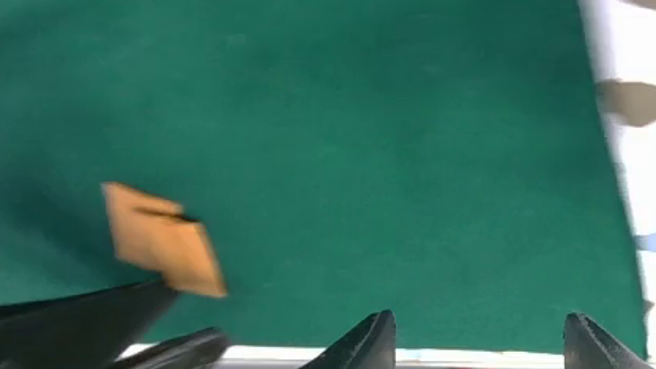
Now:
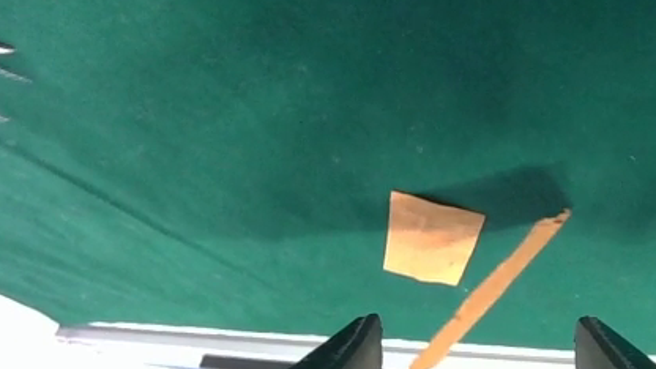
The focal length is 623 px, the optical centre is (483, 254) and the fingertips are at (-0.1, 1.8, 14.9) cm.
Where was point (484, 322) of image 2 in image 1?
[234, 322]
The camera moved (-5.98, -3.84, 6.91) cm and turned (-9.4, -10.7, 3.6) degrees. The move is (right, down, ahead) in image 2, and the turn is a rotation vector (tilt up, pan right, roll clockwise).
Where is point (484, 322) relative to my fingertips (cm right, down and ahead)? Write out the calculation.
Same point in image 1: (234, 322)
Lens distortion: small
With the camera's turn undone = (234, 322) rotated by (9.4, 10.7, -3.6) degrees = (363, 229)
Disparity in x = 363 - 484 = -121 px
Pixels from centre = 363 - 483 = -120 px
Depth = (focal length * move right - pixels from centre * move ahead) / disparity = (623 * (-5.98) - (-120) * 6.91) / (-121) = (-3725.54 - (-829.2)) / (-121) = -2896.34 / (-121) = 23.9 cm
Right of the camera = (x - centre x) * depth / focal length = (484 - 483) * 23.9 / 623 = 0.0 cm
Down from the camera = (y - centre y) * depth / focal length = (322 - 254) * 23.9 / 623 = 2.6 cm
From the fingertips = (right, down, depth) - fingertips = (0.0, 2.6, 23.9) - (-0.1, 1.8, 14.9) = (0.1, 0.8, 9.0) cm
Between the fingers? no
